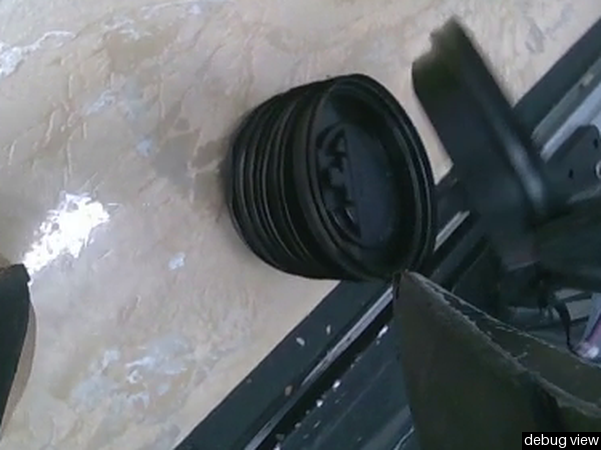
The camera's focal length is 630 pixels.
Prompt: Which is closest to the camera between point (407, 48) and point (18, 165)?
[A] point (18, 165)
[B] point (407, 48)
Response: A

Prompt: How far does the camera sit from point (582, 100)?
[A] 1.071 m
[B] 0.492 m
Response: B

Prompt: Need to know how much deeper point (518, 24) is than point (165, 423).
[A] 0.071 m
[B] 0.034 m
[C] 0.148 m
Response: C

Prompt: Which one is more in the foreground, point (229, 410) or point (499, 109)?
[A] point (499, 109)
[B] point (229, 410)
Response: A

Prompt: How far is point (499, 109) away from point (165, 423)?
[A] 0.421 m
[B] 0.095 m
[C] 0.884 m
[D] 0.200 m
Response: D

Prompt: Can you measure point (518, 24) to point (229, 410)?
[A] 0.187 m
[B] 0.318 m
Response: B

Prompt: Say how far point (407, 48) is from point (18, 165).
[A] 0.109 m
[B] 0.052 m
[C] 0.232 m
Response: C

